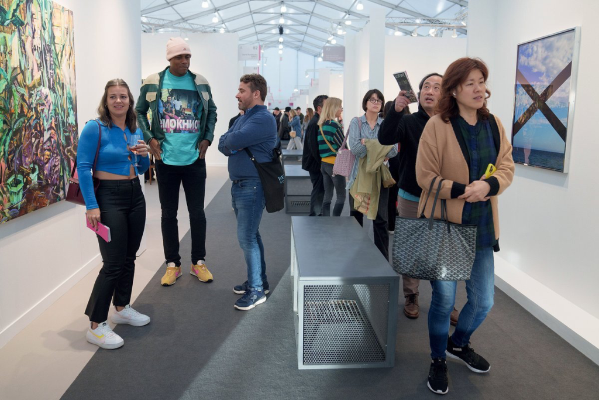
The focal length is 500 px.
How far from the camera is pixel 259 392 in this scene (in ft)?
7.88

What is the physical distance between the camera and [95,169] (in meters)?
2.77

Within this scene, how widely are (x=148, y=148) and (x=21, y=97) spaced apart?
2.66 ft

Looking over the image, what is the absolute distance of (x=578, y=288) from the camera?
3.30m

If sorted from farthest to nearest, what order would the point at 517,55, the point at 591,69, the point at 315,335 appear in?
1. the point at 517,55
2. the point at 591,69
3. the point at 315,335

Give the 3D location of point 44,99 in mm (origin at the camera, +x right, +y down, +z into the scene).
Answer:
(-1668, -655, 3277)

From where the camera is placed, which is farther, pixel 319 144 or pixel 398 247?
pixel 319 144

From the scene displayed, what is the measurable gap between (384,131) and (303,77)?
35194 millimetres

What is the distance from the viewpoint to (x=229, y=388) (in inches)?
95.9

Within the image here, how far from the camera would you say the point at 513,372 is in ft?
8.60

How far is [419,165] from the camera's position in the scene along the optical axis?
7.32 feet

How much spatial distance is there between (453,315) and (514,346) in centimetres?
41

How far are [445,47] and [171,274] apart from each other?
37.5 ft

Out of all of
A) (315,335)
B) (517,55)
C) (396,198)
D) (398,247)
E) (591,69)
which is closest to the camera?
(398,247)

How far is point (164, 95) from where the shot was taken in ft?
11.7

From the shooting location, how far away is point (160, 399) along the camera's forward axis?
233 centimetres

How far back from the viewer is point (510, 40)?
14.1ft

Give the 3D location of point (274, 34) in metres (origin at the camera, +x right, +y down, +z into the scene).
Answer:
(-1.46, -9.70, 29.33)

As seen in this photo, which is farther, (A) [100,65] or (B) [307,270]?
(A) [100,65]

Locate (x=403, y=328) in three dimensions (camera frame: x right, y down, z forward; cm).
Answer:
(66, 81, 318)

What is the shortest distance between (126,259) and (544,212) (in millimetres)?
2976

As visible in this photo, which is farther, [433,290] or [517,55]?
[517,55]

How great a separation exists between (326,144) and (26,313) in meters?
3.02
